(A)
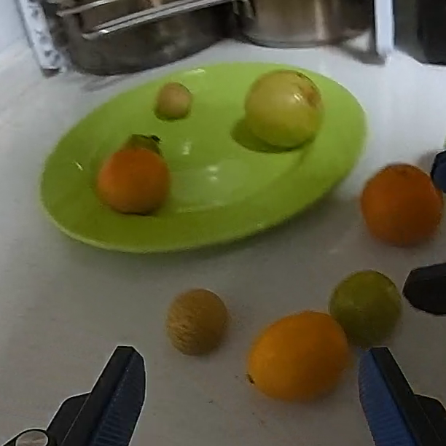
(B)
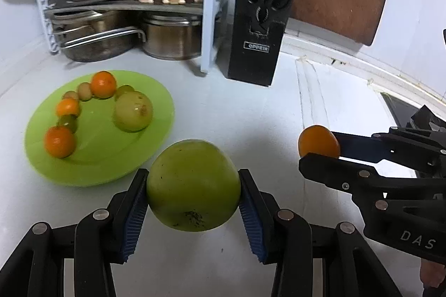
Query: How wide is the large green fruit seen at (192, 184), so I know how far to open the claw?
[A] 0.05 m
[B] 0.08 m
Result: A
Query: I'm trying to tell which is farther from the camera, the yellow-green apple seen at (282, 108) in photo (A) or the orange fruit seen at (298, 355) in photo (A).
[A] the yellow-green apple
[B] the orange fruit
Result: A
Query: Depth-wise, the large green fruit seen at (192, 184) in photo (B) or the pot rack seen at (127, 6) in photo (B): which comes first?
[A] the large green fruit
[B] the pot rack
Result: A
